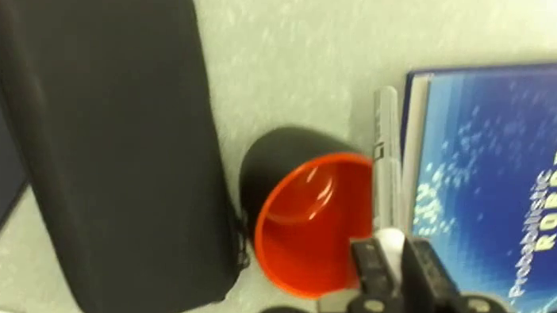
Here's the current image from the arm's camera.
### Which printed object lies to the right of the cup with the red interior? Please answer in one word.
Book

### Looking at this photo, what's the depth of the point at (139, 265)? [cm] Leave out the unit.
32.3

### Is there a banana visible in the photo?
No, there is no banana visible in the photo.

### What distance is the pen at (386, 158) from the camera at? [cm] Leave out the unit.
18.8

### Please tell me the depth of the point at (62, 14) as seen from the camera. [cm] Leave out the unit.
27.3

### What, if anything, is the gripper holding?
The gripper is holding a slender silver pen.

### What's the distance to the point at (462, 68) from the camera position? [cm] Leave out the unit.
39.7

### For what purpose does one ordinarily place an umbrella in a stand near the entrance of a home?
It is placed there so that it may drip dry without wetting the floor and be readily available when needed.

